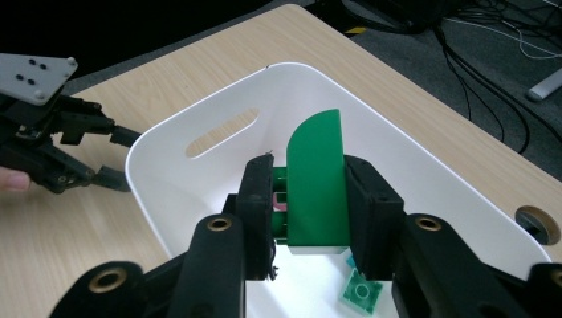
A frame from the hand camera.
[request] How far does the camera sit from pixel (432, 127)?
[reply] Close to 421 mm.
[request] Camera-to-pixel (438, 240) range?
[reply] That's 64 mm.
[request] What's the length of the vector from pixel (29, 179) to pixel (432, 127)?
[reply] Just about 478 mm.
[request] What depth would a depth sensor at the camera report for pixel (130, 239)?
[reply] I'd estimate 319 mm.
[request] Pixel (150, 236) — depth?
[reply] Maybe 321 mm.
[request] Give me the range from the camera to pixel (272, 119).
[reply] Approximately 313 mm.
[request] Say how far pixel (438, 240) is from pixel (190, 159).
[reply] I get 237 mm.
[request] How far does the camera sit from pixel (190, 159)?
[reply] I'd estimate 268 mm.
